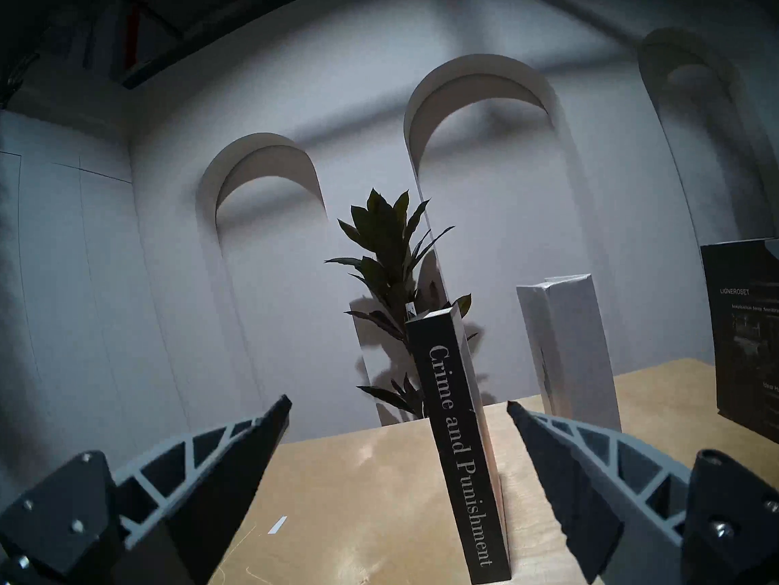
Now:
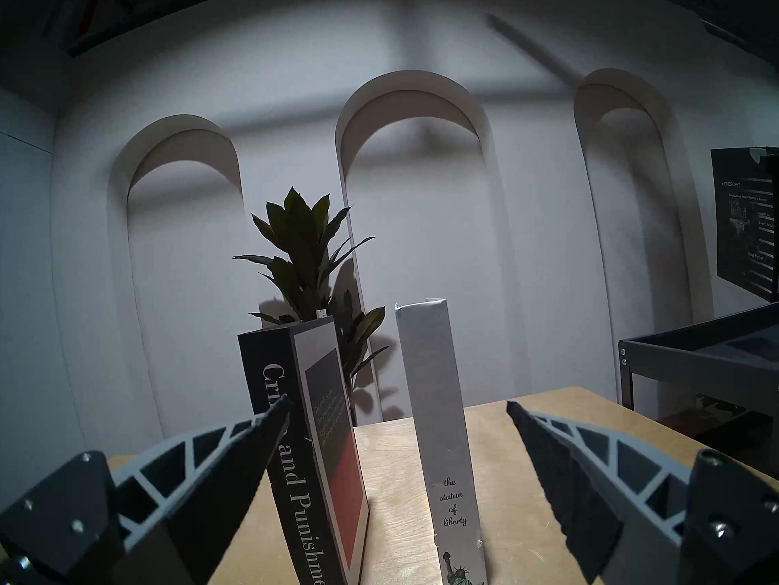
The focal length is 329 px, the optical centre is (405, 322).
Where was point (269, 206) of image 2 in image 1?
[354, 209]
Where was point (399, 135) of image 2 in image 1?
[466, 121]
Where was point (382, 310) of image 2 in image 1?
[467, 298]
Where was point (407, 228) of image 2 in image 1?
[484, 213]
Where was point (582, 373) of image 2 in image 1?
[681, 347]
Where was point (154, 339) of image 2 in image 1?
[256, 344]
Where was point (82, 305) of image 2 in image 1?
[185, 319]
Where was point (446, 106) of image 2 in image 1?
[509, 85]
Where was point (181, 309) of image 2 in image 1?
[278, 314]
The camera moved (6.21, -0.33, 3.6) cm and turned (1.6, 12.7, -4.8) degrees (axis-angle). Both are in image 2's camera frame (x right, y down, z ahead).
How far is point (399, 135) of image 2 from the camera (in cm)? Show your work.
Same point in image 1: (466, 121)
Lens distortion: too large to triangulate
Depth by eye: about 175.9 cm
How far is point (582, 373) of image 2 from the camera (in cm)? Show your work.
Same point in image 1: (681, 347)
Lens distortion: too large to triangulate
Depth by eye: about 169.3 cm
